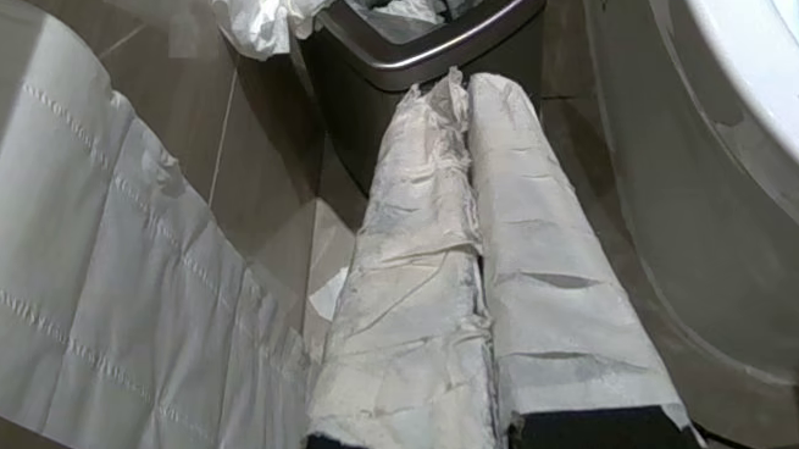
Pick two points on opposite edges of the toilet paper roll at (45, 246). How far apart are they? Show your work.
Physical size ~ 10.1 cm
Endpoints: (0, 415), (97, 60)
Size in the image = sqrt((97 - 0)**2 + (415 - 60)**2) = 368 px
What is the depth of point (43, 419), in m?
0.200
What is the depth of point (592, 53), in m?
0.949
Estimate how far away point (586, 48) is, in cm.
96.6
